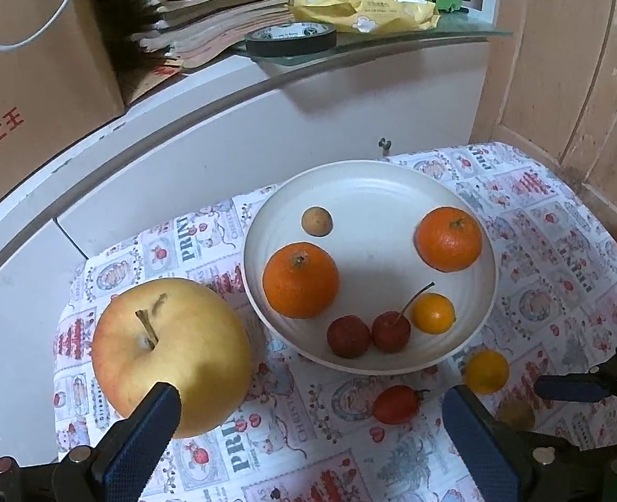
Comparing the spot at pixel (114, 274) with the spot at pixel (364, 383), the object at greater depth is the spot at pixel (114, 274).
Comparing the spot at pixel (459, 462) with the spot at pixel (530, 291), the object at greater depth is the spot at pixel (530, 291).
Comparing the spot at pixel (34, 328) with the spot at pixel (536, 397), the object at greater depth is the spot at pixel (34, 328).
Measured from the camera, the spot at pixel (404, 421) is 16.7 cm away.
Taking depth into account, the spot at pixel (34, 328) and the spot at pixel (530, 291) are 50.0 cm apart.
